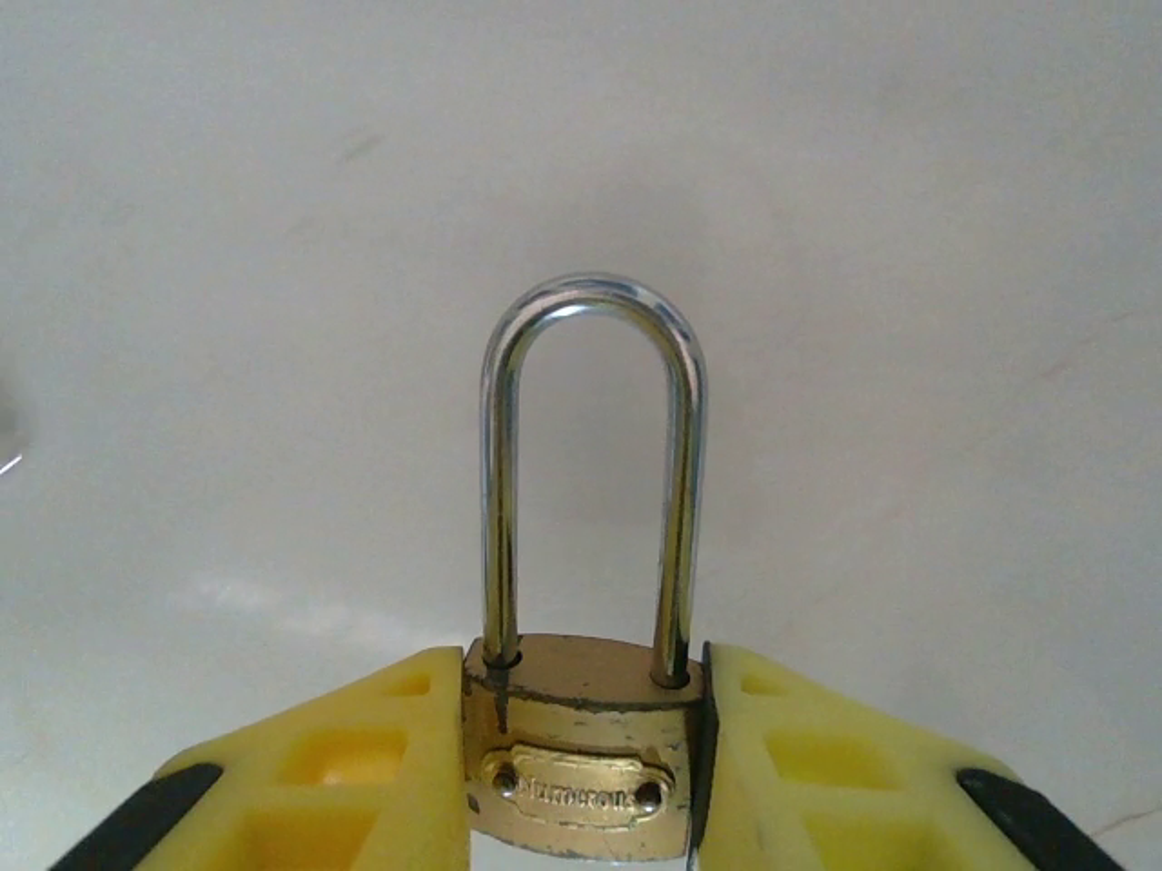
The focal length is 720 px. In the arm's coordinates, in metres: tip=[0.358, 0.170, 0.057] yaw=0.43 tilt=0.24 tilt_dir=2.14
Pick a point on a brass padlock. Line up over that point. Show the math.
Brass padlock: at (578, 724)
Where the gripper would land: (587, 690)
Offset right in the picture ~ -0.002 m
Offset up in the picture ~ 0.006 m (measured parallel to the ground, though from here the point appears below the landing spot)
Picture right, in the arm's axes = (cos(yaw), sin(yaw)) = (cos(0.43), sin(0.43)) = (0.909, 0.417)
Picture up, in the arm's axes = (-sin(yaw), cos(yaw)) = (-0.417, 0.909)
Move = offset right * picture right + offset up * picture up = -0.002 * (0.909, 0.417) + 0.006 * (-0.417, 0.909) = (-0.004, 0.005) m
New position = tip + move = (0.358, 0.170) + (-0.004, 0.005) = (0.354, 0.175) m
Length of the move = sqrt((-0.004)**2 + 0.005**2) = 0.006 m
Lined up before moving (within 0.02 m)? 0.006 < 0.02, so yes
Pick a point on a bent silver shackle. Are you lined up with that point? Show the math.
Bent silver shackle: at (554, 300)
Where the gripper would land: (587, 690)
Offset right in the picture ~ -0.004 m
Offset up in the picture ~ 0.050 m
Picture right, in the arm's axes = (cos(yaw), sin(yaw)) = (cos(0.43), sin(0.43)) = (0.909, 0.417)
Picture up, in the arm's axes = (-sin(yaw), cos(yaw)) = (-0.417, 0.909)
Move = offset right * picture right + offset up * picture up = -0.004 * (0.909, 0.417) + 0.050 * (-0.417, 0.909) = (-0.024, 0.044) m
New position = tip + move = (0.358, 0.170) + (-0.024, 0.044) = (0.334, 0.214) m
Length of the move = sqrt((-0.024)**2 + 0.044**2) = 0.050 m
Lined up (within 0.02 m)? 0.050 >= 0.02, so no
